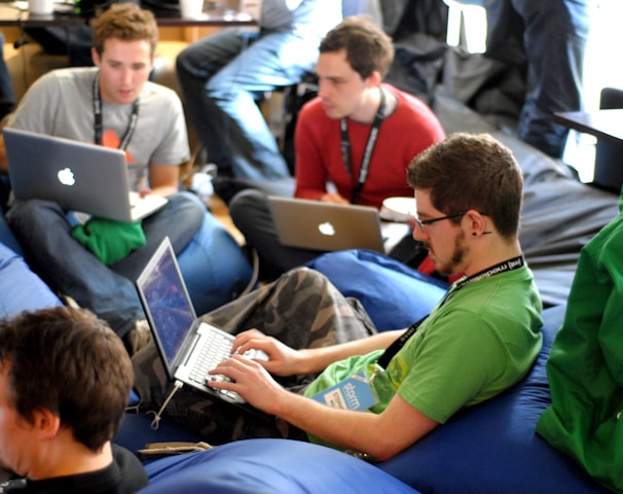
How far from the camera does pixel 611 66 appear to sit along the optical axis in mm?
4082

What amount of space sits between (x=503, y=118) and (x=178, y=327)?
113 inches

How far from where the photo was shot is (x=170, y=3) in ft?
13.9

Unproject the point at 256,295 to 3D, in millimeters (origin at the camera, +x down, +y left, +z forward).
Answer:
(129, 146, 2301)

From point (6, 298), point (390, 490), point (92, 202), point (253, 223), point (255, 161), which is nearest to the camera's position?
point (390, 490)

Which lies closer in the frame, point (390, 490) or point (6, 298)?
point (390, 490)

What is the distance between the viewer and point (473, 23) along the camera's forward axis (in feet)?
15.4

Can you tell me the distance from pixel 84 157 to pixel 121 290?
1.41ft

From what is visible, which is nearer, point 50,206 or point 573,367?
point 573,367

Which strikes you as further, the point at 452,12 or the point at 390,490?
the point at 452,12

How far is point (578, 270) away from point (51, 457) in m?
0.93

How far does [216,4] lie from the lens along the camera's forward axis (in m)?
4.42

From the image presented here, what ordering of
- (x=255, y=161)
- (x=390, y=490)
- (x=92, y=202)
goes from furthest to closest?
(x=255, y=161), (x=92, y=202), (x=390, y=490)

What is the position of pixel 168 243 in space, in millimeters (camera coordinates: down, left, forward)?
(-9, 356, 2156)

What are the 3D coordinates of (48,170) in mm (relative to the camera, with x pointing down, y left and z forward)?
(-246, 845, 2799)

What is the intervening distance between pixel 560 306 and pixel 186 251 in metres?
1.42

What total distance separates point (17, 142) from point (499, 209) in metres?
1.71

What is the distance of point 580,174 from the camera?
13.4 ft

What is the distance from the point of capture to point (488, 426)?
5.40 feet

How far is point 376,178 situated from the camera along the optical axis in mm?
3146

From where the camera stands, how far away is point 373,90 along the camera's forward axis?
3.14m

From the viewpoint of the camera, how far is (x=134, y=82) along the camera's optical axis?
3.02 m

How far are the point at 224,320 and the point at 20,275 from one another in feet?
1.95
